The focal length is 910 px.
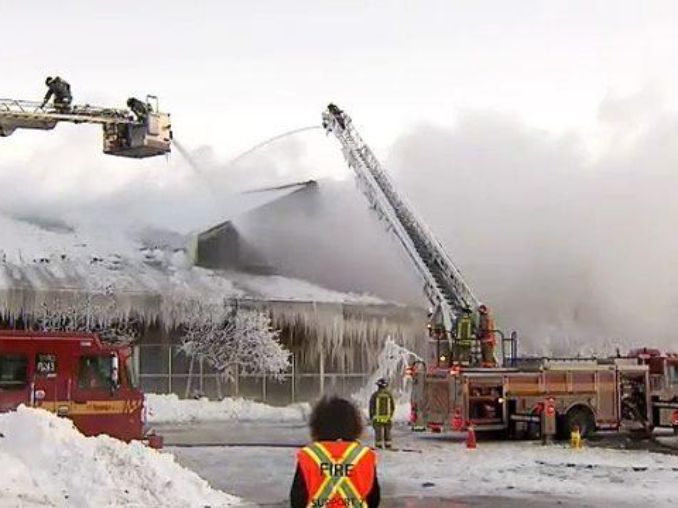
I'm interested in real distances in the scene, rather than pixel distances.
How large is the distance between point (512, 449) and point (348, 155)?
33.9ft

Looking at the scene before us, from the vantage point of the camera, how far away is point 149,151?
16.0 metres

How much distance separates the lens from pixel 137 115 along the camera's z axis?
15.8 metres

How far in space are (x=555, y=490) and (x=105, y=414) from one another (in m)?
6.63

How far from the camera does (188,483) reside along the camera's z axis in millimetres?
10900

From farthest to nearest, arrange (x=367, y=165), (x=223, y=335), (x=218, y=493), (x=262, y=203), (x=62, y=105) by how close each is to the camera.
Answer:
(x=262, y=203)
(x=223, y=335)
(x=367, y=165)
(x=62, y=105)
(x=218, y=493)

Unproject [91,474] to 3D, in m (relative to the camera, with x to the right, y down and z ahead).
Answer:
(-2.80, 2.50, 10.18)

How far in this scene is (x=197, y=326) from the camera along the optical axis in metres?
29.6

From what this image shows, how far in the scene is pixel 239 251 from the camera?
34.7 m

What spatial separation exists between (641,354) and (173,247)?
64.0 feet

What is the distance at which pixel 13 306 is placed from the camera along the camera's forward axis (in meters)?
26.9

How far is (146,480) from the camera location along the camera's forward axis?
10.5 meters

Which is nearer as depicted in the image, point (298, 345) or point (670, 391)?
point (670, 391)

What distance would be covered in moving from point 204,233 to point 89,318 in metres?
7.72

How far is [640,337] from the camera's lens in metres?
32.5

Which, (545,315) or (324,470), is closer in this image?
(324,470)

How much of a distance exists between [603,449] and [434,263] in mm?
7806

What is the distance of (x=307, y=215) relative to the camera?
3464 centimetres

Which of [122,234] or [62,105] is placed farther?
[122,234]

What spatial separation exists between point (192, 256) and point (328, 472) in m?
30.7

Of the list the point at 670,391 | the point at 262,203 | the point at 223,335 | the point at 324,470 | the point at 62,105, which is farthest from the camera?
the point at 262,203

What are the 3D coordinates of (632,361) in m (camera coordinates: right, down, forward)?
(6.63, 2.45, 20.65)

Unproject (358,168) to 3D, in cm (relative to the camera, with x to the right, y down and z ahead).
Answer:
(52, -232, 2466)
